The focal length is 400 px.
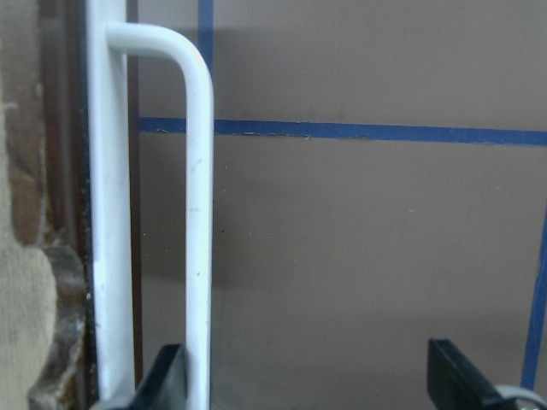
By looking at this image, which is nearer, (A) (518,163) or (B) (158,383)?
(B) (158,383)

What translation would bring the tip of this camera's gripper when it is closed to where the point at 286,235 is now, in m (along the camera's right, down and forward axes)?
(-0.005, -0.037, 0.118)

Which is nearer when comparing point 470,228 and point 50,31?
point 50,31

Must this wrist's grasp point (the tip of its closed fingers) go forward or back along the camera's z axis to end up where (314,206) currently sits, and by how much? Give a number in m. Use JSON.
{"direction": "forward", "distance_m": 0.114}

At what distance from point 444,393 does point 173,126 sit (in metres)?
0.220

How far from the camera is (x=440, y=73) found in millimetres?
256

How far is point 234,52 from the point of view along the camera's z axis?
0.260 meters

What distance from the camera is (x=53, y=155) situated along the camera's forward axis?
137 mm

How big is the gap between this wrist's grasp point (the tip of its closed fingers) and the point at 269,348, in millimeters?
141

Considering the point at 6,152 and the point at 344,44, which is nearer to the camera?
the point at 6,152

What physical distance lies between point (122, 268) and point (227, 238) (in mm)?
123

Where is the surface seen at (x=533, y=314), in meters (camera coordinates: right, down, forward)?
(0.181, 0.080, 0.279)

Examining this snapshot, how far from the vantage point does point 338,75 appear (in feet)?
0.851

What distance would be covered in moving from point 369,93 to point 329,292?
140mm

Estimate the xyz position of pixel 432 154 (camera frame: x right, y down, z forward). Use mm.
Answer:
(103, -32, 264)

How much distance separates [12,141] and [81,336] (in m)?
0.075

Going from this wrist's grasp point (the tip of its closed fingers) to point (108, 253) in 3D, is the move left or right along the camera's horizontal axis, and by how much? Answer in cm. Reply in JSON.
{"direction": "left", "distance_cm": 7.5}

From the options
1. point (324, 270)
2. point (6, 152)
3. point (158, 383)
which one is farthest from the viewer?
point (324, 270)

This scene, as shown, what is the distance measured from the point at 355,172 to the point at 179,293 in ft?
0.500

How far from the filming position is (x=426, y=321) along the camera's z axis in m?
0.283

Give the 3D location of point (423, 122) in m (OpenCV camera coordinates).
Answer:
(0.096, -0.053, 0.262)

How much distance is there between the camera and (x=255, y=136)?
0.878 feet

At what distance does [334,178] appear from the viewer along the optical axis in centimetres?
27.0

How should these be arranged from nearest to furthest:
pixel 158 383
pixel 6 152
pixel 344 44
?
pixel 158 383
pixel 6 152
pixel 344 44

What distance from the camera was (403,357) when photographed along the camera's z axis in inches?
11.32

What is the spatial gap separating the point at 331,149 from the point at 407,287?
0.365ft

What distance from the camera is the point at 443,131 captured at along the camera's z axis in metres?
0.262
